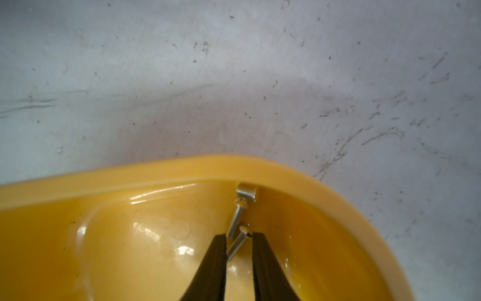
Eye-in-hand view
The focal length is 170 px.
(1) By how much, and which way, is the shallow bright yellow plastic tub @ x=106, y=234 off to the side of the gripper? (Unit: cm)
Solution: My estimate is 8.4 centimetres to the left.
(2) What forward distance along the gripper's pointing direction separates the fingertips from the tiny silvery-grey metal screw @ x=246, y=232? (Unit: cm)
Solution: I'd say 0.7 centimetres.
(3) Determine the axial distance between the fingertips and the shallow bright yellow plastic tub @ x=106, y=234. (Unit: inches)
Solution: 0.4 inches.
